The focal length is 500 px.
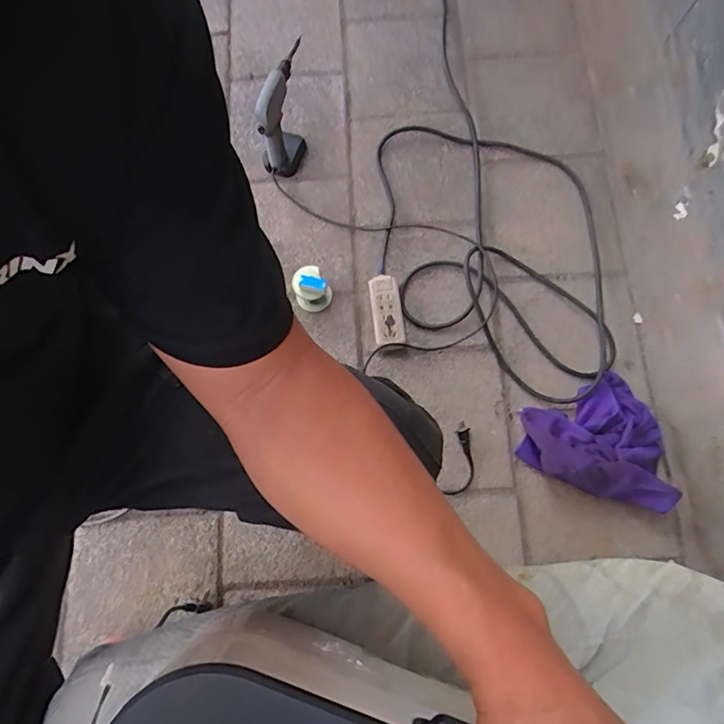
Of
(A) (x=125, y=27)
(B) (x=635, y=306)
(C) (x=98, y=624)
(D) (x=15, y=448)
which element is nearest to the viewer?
(A) (x=125, y=27)

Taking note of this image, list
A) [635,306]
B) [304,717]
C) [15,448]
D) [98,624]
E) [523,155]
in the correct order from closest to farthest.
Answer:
[304,717] < [15,448] < [98,624] < [635,306] < [523,155]

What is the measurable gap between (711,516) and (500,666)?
0.732 metres

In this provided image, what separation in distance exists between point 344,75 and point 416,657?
1064 millimetres

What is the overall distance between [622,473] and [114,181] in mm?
813

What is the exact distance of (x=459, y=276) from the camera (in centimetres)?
93.4

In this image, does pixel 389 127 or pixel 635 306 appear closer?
pixel 635 306

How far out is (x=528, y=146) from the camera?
1018mm

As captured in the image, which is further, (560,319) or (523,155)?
(523,155)

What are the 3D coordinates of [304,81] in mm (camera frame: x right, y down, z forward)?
(-119, -583, 1048)

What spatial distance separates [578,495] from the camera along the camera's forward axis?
83.7cm

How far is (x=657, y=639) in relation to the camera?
393mm

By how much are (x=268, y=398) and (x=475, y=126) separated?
0.912m

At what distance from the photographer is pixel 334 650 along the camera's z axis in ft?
1.134

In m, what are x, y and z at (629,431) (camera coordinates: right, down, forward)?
(0.445, 0.116, 0.837)

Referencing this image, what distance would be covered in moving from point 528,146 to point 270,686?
3.417 ft

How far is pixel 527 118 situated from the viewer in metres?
1.064

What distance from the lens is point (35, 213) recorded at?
0.202 meters

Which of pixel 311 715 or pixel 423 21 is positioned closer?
pixel 311 715

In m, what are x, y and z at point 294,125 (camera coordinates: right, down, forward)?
(-0.137, -0.479, 1.018)

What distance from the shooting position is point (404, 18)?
3.536ft

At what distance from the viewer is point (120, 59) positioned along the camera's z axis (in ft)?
0.615
